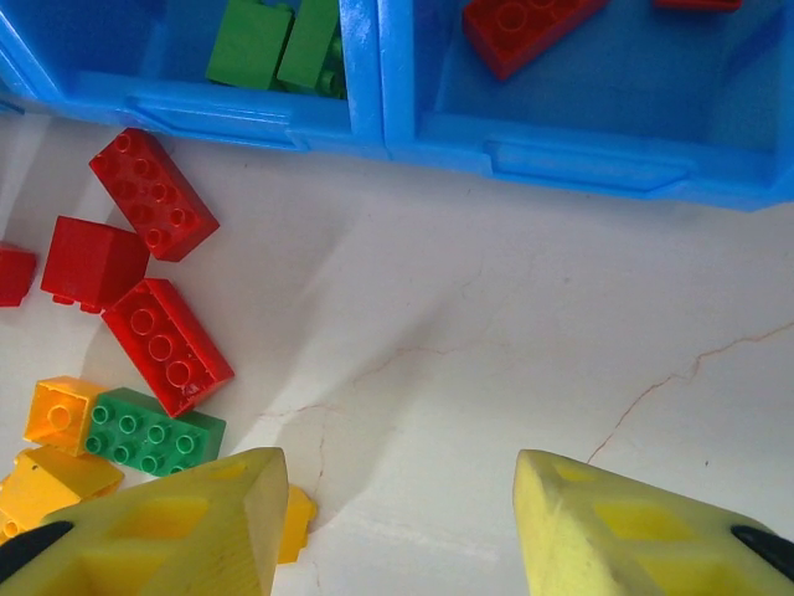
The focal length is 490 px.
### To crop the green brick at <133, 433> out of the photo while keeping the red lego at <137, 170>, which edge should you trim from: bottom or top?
Bottom

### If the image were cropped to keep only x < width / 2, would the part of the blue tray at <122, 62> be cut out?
No

